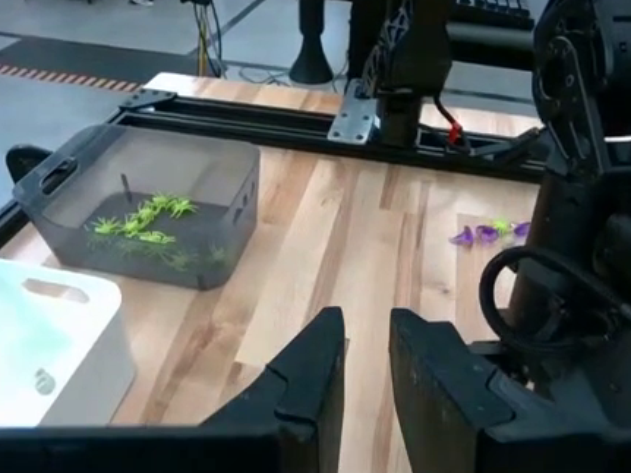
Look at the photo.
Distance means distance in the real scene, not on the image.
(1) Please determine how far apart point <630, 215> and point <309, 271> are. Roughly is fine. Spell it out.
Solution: Three hundred one millimetres
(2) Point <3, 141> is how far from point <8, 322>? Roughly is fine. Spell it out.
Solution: Two thousand two hundred ninety millimetres
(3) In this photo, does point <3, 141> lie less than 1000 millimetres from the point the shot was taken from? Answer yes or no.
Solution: No
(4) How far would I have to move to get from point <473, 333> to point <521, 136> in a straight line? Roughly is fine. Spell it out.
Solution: Two hundred seventy-one millimetres
